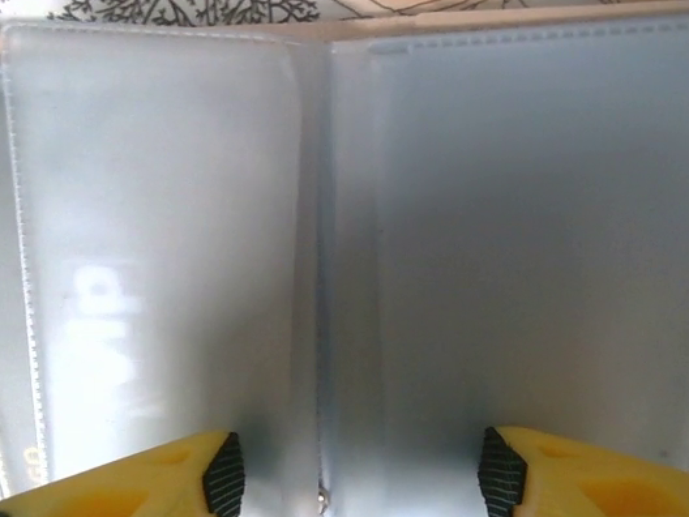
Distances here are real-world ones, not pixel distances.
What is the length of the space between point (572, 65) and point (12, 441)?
124 mm

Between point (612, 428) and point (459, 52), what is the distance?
69 mm

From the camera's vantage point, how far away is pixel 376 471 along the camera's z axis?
0.10m

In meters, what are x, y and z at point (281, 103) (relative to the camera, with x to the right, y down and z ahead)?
(-0.010, -0.024, 0.081)

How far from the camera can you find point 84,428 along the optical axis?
0.324ft

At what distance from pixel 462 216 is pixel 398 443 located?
4.3 centimetres

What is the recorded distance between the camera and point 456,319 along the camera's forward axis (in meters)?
0.09

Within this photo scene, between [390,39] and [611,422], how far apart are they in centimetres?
7.5

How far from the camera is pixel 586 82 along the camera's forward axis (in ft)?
0.25

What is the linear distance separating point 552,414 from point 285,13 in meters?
0.08

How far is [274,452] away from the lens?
3.75 inches

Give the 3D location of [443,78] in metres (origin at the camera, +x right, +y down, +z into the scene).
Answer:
(0.015, -0.028, 0.078)

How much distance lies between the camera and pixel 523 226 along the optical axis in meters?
0.08

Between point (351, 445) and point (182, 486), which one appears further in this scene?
point (351, 445)

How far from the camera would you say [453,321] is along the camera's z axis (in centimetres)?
8.6

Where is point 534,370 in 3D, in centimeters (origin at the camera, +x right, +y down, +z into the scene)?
(3.3, 1.9, 8.7)

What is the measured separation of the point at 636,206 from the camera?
80 millimetres

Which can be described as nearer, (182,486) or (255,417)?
(182,486)

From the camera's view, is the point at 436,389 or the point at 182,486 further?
the point at 436,389

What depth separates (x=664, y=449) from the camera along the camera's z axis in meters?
0.09

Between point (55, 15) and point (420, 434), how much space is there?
0.10m
